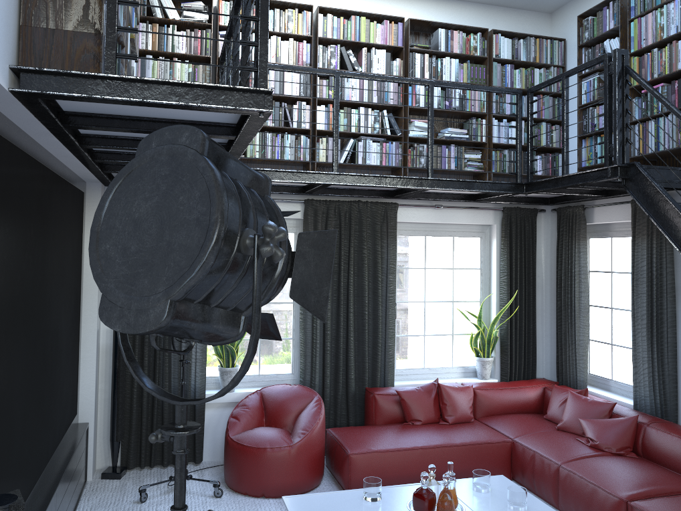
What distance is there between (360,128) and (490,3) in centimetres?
210

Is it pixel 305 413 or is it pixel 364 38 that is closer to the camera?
pixel 305 413

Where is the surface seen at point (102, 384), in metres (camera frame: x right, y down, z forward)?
(-2.05, 1.10, 5.15)

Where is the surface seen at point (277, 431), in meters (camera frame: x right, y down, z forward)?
(-0.50, 1.40, 4.79)

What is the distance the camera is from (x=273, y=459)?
4573 millimetres

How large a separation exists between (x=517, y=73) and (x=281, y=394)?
3896mm

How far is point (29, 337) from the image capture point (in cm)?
305

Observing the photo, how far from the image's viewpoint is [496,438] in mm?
5032

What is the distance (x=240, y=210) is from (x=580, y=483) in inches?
159

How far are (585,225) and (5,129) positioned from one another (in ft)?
16.4

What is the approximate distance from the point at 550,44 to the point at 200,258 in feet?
19.8

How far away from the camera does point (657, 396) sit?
488cm

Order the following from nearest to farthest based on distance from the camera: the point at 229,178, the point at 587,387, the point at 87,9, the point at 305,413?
1. the point at 229,178
2. the point at 87,9
3. the point at 305,413
4. the point at 587,387

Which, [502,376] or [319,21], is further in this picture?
[502,376]

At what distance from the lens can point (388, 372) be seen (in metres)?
5.73

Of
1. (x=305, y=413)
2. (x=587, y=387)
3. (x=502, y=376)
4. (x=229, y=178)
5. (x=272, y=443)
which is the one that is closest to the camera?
(x=229, y=178)

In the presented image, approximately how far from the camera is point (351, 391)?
18.4ft

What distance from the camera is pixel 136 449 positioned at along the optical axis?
16.9 feet

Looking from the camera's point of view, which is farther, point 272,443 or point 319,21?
point 319,21

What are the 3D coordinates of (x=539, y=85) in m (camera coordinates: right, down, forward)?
(1.70, -1.45, 5.01)

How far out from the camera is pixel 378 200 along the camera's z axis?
5.83 meters

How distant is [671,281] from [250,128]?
3.80 meters

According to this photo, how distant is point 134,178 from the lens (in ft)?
3.57
